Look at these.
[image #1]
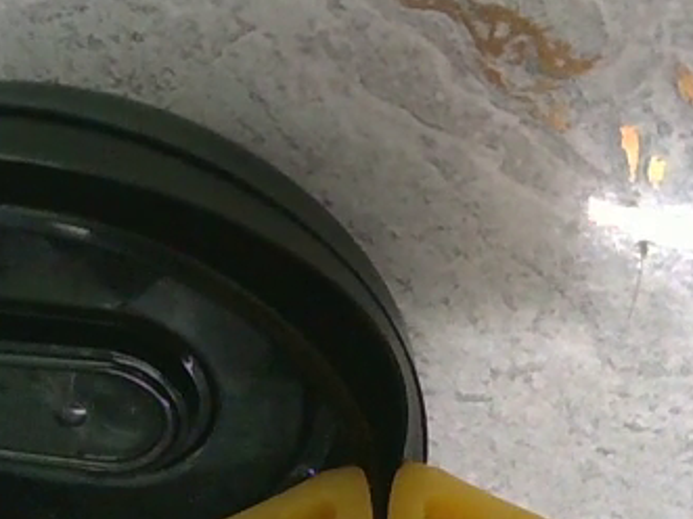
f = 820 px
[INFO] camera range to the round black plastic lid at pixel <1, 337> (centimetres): 10.2
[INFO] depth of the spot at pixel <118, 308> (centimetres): 10.2
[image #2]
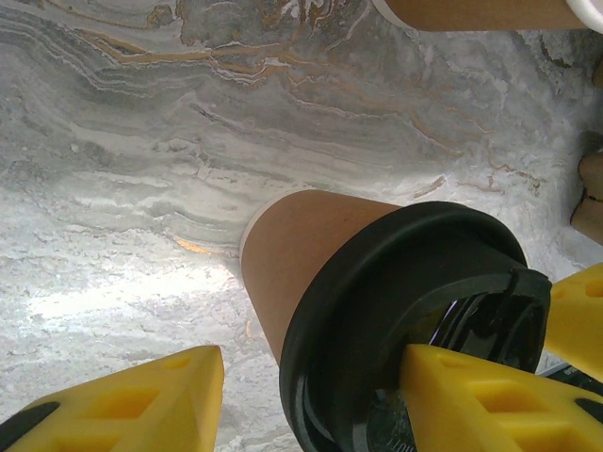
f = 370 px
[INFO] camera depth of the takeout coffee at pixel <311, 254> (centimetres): 11.0
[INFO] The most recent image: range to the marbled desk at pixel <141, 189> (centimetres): 14.7
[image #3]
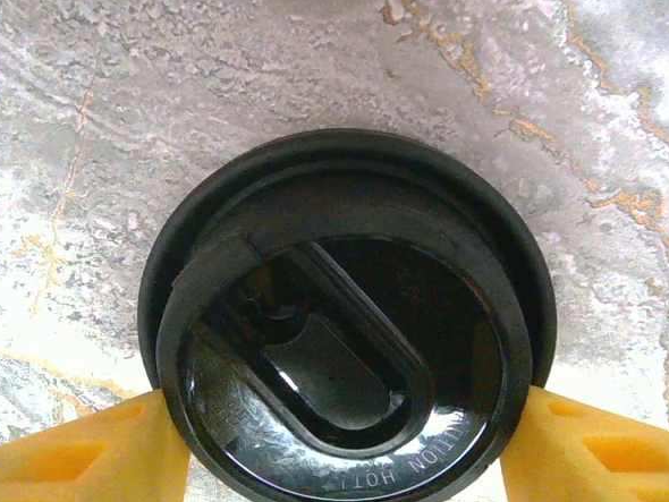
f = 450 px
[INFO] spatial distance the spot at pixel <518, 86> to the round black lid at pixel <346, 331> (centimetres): 5.7
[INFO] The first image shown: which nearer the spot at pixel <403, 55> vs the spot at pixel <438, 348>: spot at pixel <403, 55>
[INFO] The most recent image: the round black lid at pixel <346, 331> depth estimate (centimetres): 8.1
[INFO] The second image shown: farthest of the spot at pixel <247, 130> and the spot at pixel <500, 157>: spot at pixel <500, 157>
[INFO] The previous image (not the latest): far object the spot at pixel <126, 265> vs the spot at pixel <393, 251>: spot at pixel <126, 265>
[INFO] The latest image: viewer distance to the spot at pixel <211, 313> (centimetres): 8.0
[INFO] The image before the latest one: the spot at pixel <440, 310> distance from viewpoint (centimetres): 8.9
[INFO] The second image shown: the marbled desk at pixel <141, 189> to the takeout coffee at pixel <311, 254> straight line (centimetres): 8.0
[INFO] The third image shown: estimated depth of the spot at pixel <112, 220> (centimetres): 9.7
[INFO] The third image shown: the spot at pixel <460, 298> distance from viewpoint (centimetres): 7.8
